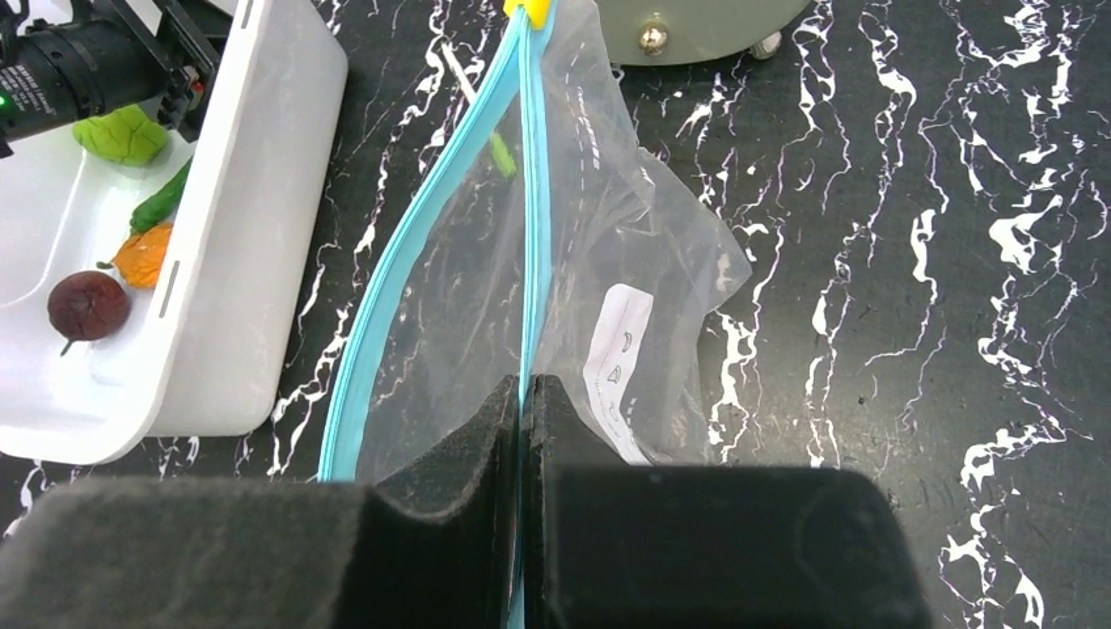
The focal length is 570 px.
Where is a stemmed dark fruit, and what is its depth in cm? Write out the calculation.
Location: (88, 303)
Opposite edges: (81, 271), (98, 340)
Size in the image = √((98 - 81)² + (340 - 271)²) = 71 px
True size ≈ 6.3 cm
Depth = focal length × true size / size in the image = 570 × 6.3 / 71 = 50.6 cm
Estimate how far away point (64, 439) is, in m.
0.333
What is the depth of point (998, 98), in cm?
39.1
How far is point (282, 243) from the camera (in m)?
0.455
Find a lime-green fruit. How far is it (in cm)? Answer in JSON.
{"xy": [122, 134], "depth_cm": 53.4}
